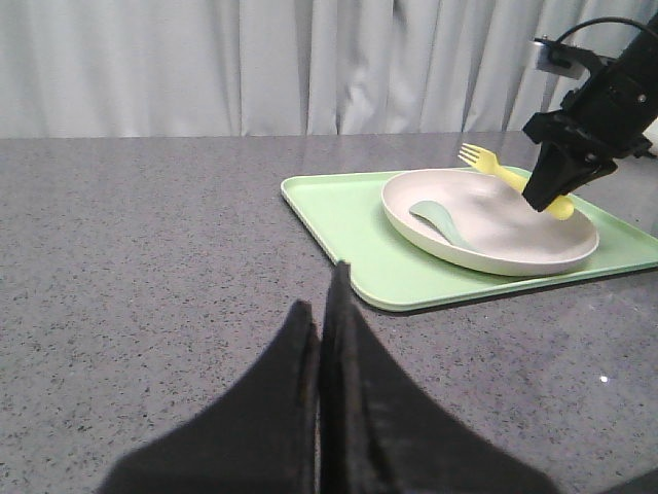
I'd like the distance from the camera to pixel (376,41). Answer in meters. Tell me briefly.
0.798 metres.
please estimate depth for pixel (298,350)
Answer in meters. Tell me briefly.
Close to 0.096 metres.
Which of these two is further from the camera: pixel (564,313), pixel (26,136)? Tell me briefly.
Farther: pixel (26,136)
